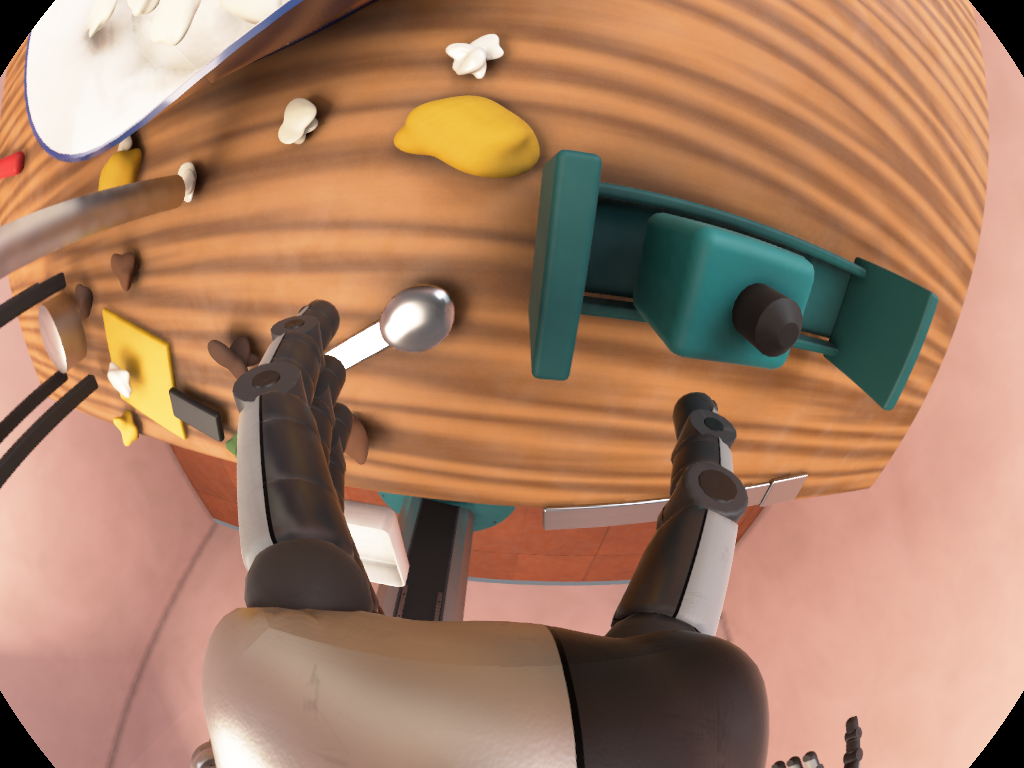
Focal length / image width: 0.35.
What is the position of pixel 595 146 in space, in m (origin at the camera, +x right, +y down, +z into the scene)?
(0.050, -0.141, 0.178)

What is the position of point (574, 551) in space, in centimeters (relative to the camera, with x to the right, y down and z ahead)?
(29.6, 79.2, 155.9)

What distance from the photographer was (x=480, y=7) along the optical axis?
0.423 feet

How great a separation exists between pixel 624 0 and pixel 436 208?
18.8 cm

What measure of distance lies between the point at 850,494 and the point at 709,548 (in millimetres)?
1554

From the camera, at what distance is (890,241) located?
0.177m

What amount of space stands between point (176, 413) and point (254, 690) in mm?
429

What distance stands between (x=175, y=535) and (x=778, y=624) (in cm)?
321.4

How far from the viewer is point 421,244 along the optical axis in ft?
0.697

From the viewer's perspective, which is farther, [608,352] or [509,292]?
[608,352]

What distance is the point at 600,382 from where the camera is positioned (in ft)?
0.861

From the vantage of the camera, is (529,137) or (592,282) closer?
(529,137)

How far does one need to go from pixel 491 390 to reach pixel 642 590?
0.213 metres

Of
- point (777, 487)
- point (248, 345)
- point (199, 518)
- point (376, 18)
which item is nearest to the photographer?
point (376, 18)

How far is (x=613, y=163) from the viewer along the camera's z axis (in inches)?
7.19

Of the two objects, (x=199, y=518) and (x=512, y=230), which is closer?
(x=512, y=230)

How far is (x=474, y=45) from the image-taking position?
0.138m

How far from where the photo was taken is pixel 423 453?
0.304 metres

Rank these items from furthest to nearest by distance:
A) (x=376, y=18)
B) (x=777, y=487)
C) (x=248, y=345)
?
(x=777, y=487), (x=248, y=345), (x=376, y=18)

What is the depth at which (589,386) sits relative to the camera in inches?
10.41

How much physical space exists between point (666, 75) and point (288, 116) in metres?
0.235

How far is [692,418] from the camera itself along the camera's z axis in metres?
0.115

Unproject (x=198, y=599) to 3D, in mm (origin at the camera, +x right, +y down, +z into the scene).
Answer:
(-1792, 1232, 1226)
